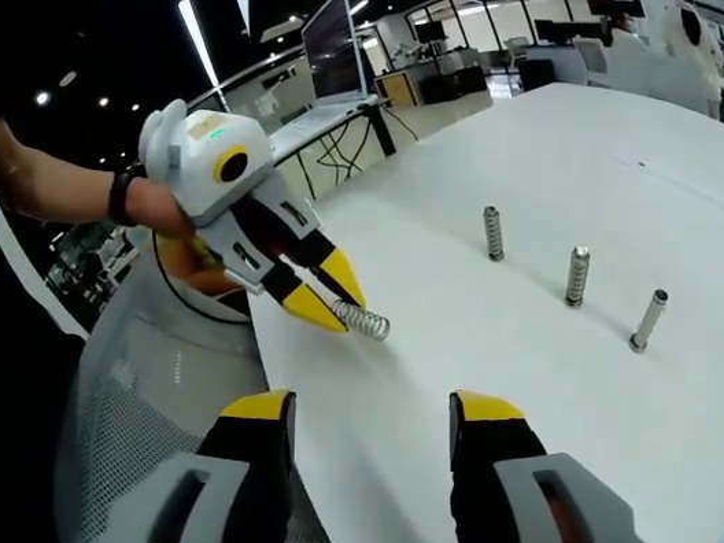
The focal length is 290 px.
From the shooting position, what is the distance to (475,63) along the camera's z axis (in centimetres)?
385.0

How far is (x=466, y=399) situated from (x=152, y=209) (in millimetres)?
273

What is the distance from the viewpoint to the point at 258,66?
4.463m

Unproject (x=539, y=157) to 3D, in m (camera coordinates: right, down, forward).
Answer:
(0.295, -0.191, 0.391)

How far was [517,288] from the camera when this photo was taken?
0.240 meters

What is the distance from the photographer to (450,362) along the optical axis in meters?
0.218

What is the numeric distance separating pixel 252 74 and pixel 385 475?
6346 millimetres

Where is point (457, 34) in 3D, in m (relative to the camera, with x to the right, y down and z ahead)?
(1.744, -4.393, 3.846)

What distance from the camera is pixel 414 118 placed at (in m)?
3.704

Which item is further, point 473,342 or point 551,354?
point 473,342

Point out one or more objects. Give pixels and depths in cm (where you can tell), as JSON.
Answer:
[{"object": "spring", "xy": [364, 322], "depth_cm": 19.5}, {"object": "white table", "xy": [683, 167]}, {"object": "laptop", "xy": [331, 50], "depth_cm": 49.2}]

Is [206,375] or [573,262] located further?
[206,375]

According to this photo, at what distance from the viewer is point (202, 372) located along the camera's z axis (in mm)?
309

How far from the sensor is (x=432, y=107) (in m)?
3.935

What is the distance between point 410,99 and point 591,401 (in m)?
5.133

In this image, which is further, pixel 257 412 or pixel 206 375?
pixel 206 375

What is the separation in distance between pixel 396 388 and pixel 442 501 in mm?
100

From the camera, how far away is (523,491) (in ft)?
0.142
